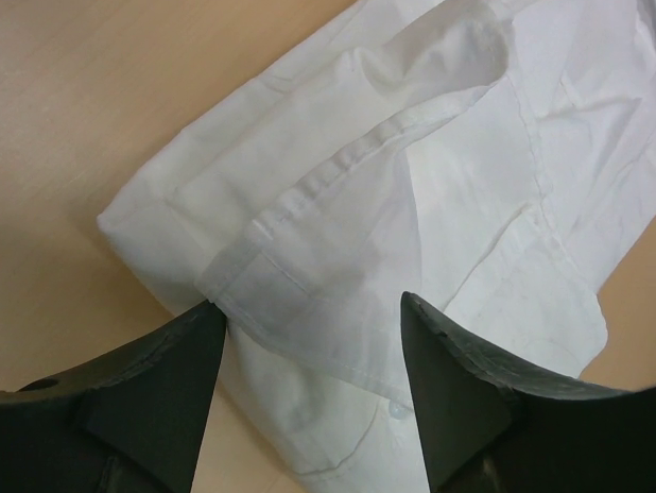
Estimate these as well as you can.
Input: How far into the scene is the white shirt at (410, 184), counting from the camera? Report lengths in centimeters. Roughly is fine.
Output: 20
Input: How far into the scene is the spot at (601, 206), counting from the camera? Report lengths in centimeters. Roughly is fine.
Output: 32
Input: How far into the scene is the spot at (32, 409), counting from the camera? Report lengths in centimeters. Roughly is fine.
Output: 5
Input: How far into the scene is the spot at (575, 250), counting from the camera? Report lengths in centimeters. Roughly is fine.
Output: 31
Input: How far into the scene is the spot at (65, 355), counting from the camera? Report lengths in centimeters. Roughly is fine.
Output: 15
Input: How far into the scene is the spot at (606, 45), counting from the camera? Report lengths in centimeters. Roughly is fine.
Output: 31
